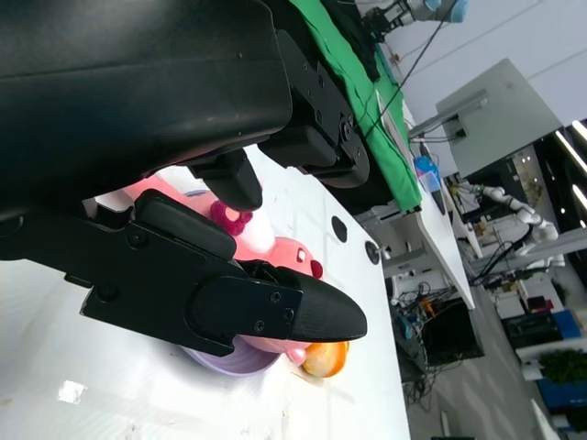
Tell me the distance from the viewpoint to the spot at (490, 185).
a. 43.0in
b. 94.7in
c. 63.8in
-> b. 94.7in
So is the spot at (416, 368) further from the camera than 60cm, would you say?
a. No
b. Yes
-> b. Yes
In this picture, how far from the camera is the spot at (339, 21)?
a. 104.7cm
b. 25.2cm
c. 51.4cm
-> a. 104.7cm
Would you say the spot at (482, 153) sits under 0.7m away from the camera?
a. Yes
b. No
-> b. No
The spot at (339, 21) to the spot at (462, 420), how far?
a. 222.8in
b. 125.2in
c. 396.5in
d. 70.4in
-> b. 125.2in
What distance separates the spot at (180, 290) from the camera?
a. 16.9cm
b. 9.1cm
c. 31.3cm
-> b. 9.1cm
